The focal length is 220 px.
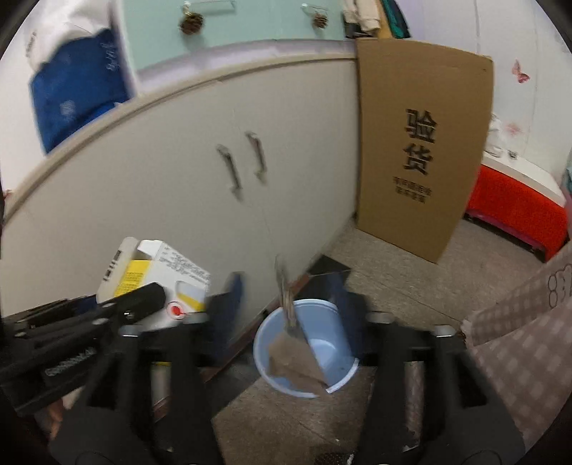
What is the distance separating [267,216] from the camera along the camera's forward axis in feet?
1.791

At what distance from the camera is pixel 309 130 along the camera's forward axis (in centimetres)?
54.2

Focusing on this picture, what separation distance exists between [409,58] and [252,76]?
462 mm

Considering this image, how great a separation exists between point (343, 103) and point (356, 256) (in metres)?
0.615

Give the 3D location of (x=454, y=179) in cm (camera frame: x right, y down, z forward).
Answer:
(55.0, -13.4, 56.7)

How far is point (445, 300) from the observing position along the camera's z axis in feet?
2.176

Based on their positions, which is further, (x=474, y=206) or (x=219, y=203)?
(x=474, y=206)

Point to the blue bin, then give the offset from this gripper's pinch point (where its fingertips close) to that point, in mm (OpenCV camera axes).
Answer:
[331,353], offset (133, 370, 449)

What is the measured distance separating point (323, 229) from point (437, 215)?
44.6 centimetres

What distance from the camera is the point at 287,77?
16.35 inches

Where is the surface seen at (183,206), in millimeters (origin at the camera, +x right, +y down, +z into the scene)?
(-183, -24, 357)

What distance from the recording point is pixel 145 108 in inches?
9.40

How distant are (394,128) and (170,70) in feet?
2.160

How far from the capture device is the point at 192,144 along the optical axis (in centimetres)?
32.7

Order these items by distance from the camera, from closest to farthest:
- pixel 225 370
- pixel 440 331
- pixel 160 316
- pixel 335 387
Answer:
pixel 440 331, pixel 160 316, pixel 335 387, pixel 225 370

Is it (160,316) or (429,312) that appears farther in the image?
(429,312)

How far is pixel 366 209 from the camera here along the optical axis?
919 mm

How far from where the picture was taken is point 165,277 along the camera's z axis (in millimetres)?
139
